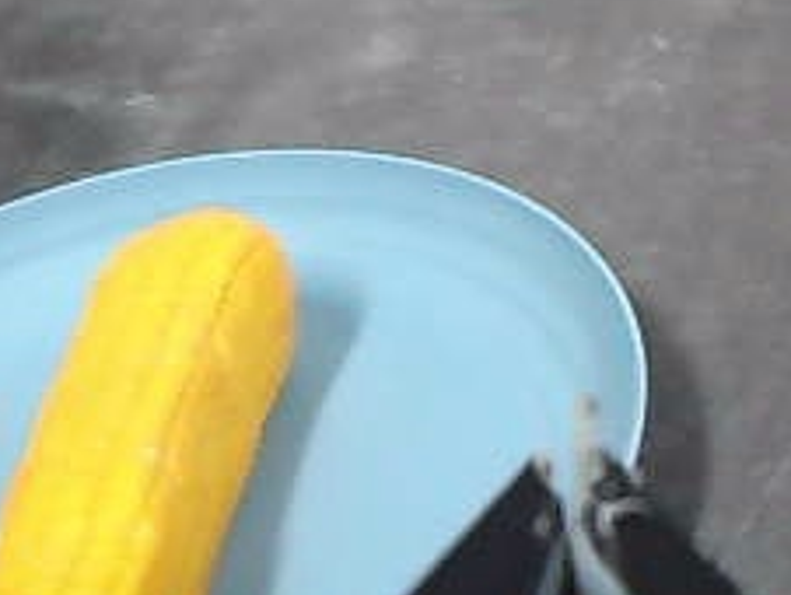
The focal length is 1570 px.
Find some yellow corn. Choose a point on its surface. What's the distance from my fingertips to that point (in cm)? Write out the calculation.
Where the fingertips would meet: pixel (572, 495), depth ~ 13.4 cm
Yellow corn: pixel (92, 589), depth ~ 25.9 cm
Ahead = object depth - fingertip depth = 25.9 - 13.4 = 12.5 cm
Right of the fingertips ~ -7.9 cm
Down from the fingertips ~ 4.0 cm
Straight-line distance = sqrt(ahead**2 + right**2 + down**2) = sqrt(12.5**2 + (-7.9)**2 + 4.0**2) = 15.3 cm
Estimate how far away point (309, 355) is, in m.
0.355
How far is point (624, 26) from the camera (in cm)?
48.5
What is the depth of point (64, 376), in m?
0.304
